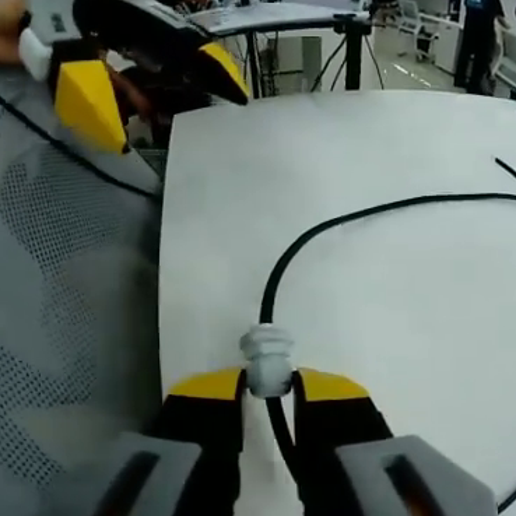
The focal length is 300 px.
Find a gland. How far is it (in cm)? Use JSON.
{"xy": [266, 358], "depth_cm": 11.5}
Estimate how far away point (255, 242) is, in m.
0.253
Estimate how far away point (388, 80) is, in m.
2.653
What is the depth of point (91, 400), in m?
0.148
